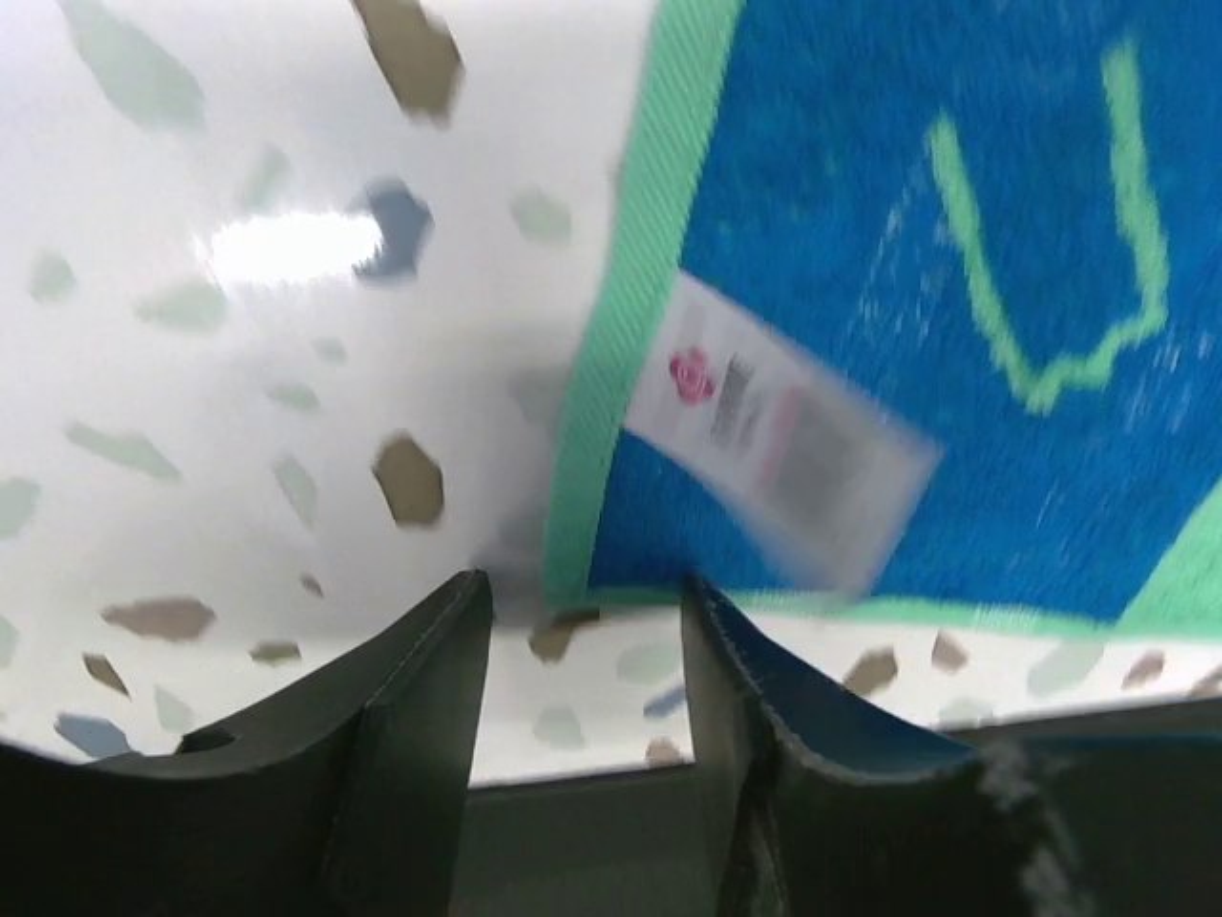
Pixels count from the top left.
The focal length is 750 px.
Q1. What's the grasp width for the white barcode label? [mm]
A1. About 32 millimetres

